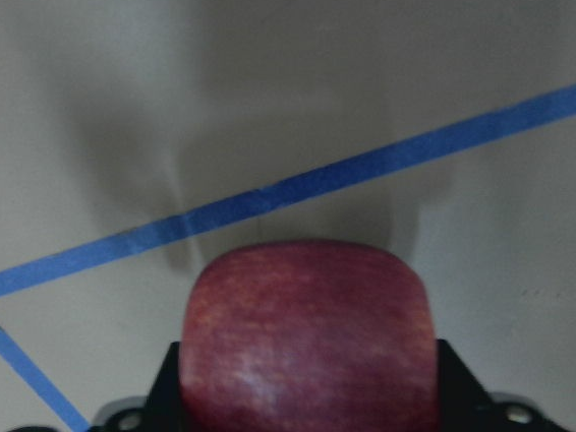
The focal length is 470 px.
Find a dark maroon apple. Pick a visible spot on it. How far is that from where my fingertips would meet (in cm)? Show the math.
Where the fingertips would meet: at (305, 358), depth ~ 16.0 cm
Dark maroon apple: at (308, 334), depth ~ 12.1 cm
Forward = object depth - fingertip depth = 12.1 - 16.0 = -3.9 cm
Right of the fingertips ~ -0.2 cm
Down from the fingertips ~ -2.0 cm
Straight-line distance = sqrt(forward**2 + right**2 + down**2) = sqrt((-3.9)**2 + (-0.2)**2 + (-2.0)**2) = 4.4 cm
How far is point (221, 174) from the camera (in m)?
0.163
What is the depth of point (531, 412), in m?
0.108
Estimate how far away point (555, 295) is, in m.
0.188
